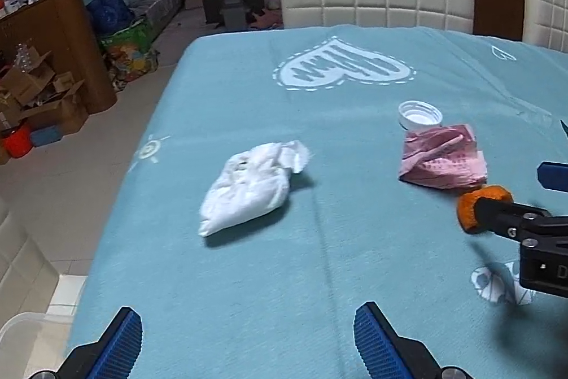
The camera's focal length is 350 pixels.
- Which side of the peel is the tissue on in the image, left or right?
- Left
- Would a person carrying the cloth at [248, 263] over to the peel have to move it toward the right or the left side of the photo?
- Right
- On screen, must the tissue move down or up to reach the cloth at [248, 263]?
- Down
